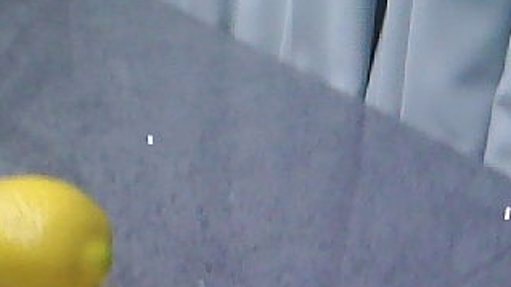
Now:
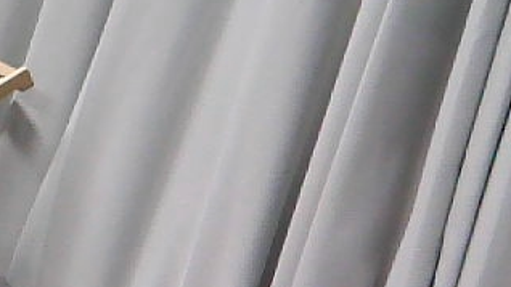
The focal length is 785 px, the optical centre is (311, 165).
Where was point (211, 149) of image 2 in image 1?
out of view
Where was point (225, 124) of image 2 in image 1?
out of view
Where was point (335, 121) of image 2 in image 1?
out of view
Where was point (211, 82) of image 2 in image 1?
out of view
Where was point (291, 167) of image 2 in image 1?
out of view
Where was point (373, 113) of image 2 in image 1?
out of view
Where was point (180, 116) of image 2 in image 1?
out of view
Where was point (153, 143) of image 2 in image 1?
out of view
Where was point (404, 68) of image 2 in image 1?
out of view
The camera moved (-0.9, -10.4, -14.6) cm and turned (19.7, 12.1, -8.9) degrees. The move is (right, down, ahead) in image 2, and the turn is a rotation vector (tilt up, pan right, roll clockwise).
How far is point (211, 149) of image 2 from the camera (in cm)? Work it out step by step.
Match in image 1: out of view, so can't triangulate
Depth ≈ 87.6 cm
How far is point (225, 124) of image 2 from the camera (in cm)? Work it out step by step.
Match in image 1: out of view, so can't triangulate
Depth ≈ 85.8 cm
